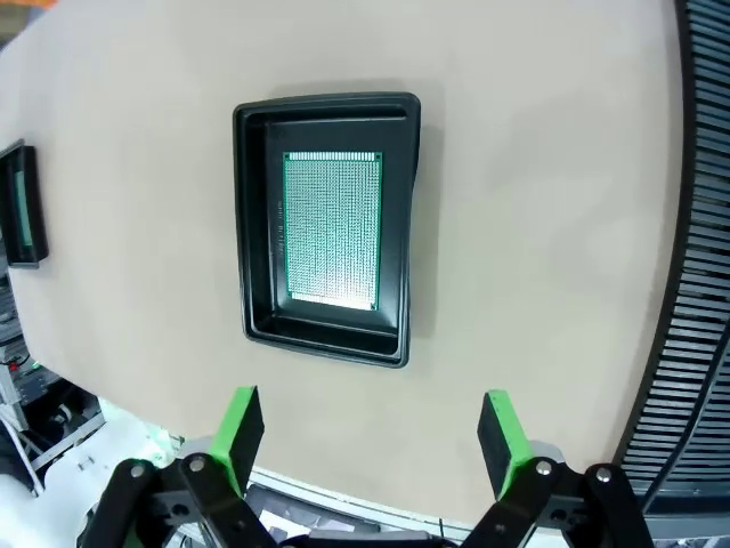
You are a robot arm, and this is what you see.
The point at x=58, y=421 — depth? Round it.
74 in

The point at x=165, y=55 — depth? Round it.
12 in

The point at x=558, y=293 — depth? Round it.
11 in

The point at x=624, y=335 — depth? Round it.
10 in

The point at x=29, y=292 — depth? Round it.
21 in

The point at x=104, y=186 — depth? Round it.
15 in

